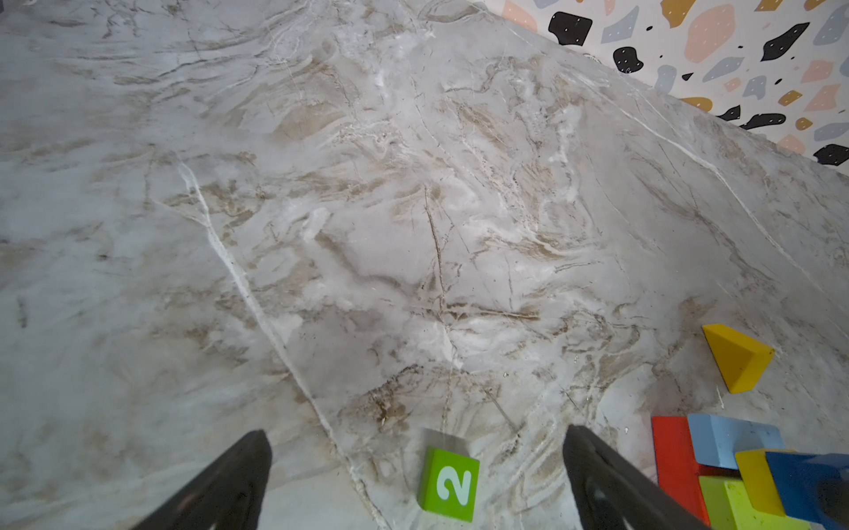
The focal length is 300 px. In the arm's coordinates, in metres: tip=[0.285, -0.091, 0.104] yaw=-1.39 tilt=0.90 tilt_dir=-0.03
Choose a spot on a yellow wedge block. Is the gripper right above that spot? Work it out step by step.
Yellow wedge block: pixel (735, 358)
Spot straight below the gripper: (375, 434)
Gap right in the picture ≈ 0.307 m
Gap up in the picture ≈ 0.052 m
Picture right, in the arm's axes = (cos(yaw), sin(yaw)) = (cos(-1.39), sin(-1.39)) = (0.180, -0.984)
Picture up, in the arm's axes = (-sin(yaw), cos(yaw)) = (0.984, 0.180)
Move = gap right * picture right + gap up * picture up = 0.307 * (0.180, -0.984) + 0.052 * (0.984, 0.180) = (0.106, -0.293) m
Target = tip + move = (0.285, -0.091) + (0.106, -0.293) = (0.391, -0.384) m
Length of the move = sqrt(0.106^2 + (-0.293)^2) = 0.312 m
Lined up (within 0.02 m)? 0.312 >= 0.02, so no
